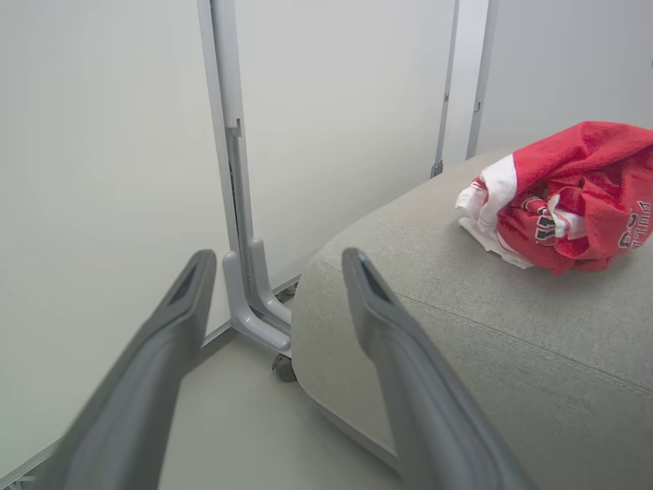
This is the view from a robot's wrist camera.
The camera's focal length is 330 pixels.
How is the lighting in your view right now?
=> The scene is evenly and brightly lit, with soft light and no harsh shadows.
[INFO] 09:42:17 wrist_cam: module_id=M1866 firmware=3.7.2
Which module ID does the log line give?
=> M1866
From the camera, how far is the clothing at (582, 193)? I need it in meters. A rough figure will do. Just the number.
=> 0.32
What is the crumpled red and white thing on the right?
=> It is a bunched-up piece of red and white fabric with printed lettering on it.
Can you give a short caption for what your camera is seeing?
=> Two gray gripper fingers reach toward a rounded gray upholstered seat, with pale partition panels behind it.
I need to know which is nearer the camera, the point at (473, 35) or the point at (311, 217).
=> point at (311, 217)
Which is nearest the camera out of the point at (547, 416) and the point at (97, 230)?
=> point at (547, 416)
